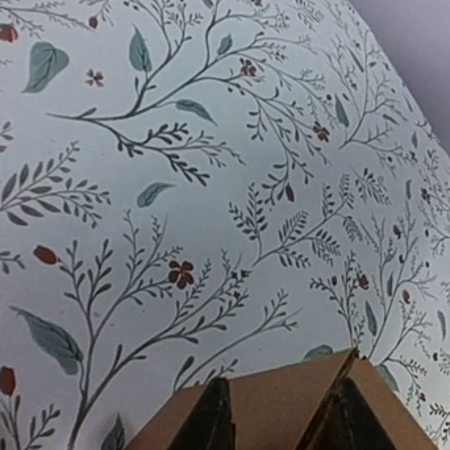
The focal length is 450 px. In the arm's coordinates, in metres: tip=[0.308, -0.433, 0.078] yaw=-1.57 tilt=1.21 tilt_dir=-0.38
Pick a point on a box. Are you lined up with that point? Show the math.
Box: at (282, 404)
Going straight down, the gripper lands at: (119, 407)
Error right in the picture ≈ 0.010 m
Error up in the picture ≈ 0.000 m
Picture right, in the arm's axes = (cos(yaw), sin(yaw)) = (cos(-1.57), sin(-1.57)) = (0.001, -1.000)
Picture up, in the arm's axes = (-sin(yaw), cos(yaw)) = (1.000, 0.001)
Move = error right × picture right + error up × picture up = 0.010 × (0.001, -1.000) + 0.000 × (1.000, 0.001) = (0.000, -0.010) m
New position = tip + move = (0.308, -0.433) + (0.000, -0.010) = (0.308, -0.443) m
Distance to move = √(0.000² + (-0.010)²) = 0.010 m
Lined up (within 0.02 m)? 0.010 < 0.02, so yes
